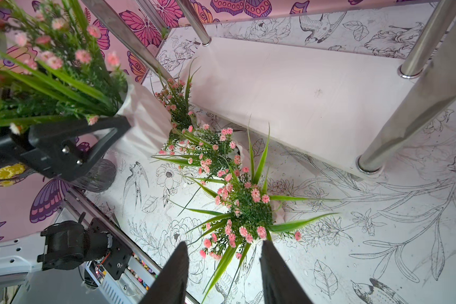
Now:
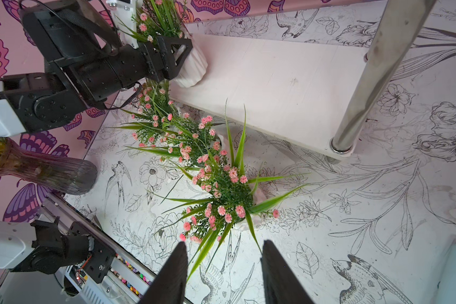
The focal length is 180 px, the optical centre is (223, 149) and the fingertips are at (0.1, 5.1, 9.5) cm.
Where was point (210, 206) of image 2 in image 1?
[230, 222]
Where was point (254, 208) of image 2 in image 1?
[275, 227]
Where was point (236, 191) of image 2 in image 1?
[257, 209]
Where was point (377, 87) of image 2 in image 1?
[422, 117]
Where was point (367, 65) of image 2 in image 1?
[411, 93]
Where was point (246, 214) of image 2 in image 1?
[266, 234]
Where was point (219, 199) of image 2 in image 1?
[240, 217]
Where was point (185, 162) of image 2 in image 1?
[204, 174]
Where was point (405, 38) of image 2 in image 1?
out of view
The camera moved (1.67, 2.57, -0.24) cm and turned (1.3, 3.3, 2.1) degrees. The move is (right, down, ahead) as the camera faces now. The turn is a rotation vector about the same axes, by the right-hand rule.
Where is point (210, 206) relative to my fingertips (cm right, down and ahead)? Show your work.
In image 1: (230, 222)
Lens distortion: small, but non-square pixels can throw off triangulation
Depth by eye ≈ 23.8 cm
Right of the camera ≈ -1.7 cm
Down from the camera ≈ 7.0 cm
Offset = (right, down, depth) − fingertips = (-1.7, 7.0, 23.8) − (0.1, 5.1, 9.5) = (-1.8, 1.9, 14.3) cm
Between the fingers? no
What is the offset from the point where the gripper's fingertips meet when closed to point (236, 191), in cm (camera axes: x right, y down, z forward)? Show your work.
In image 1: (257, 209)
Lens distortion: small
With the camera's turn undone = (257, 209) rotated by (-1.3, -3.3, -2.1) degrees = (249, 212)
Shift in y = 212 − 191 = 21 px
Pixels from centre = 212 − 149 = 63 px
Depth = (focal length × move down − pixels from centre × move ahead) ÷ shift = (180 × 2.57 − 63 × (-0.24)) ÷ 21 = (462.6 − (-15.12)) ÷ 21 = 477.72 ÷ 21 = 22.7 cm
Right of the camera ≈ 1.7 cm
Down from the camera ≈ 4.9 cm
Offset = (right, down, depth) − fingertips = (1.7, 4.9, 22.7) − (0.1, 5.1, 9.5) = (1.6, -0.2, 13.2) cm
Between the fingers? no
